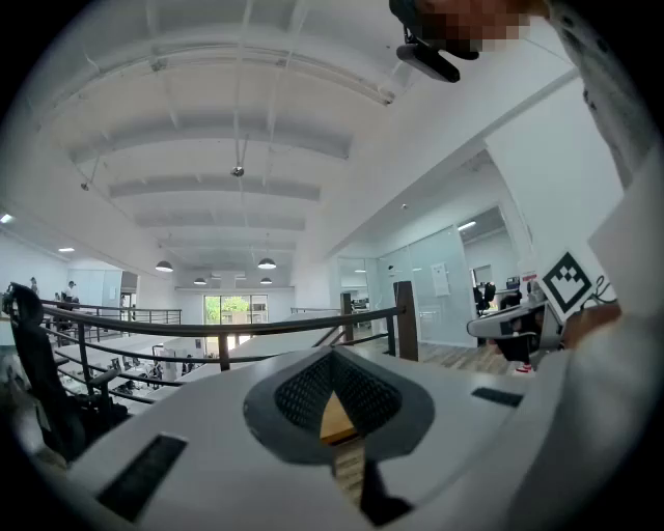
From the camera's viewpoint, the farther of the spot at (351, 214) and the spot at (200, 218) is the spot at (200, 218).
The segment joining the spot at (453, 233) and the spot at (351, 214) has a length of 2.29 meters.
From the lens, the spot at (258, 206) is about 4.19 meters away.
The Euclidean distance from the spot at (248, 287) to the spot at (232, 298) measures 0.85 meters.
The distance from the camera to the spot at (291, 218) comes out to 5.12 meters.
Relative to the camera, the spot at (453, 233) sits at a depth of 2.80 meters.
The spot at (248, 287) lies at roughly 6.43 meters from the camera.
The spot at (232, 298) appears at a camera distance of 6.22 meters.
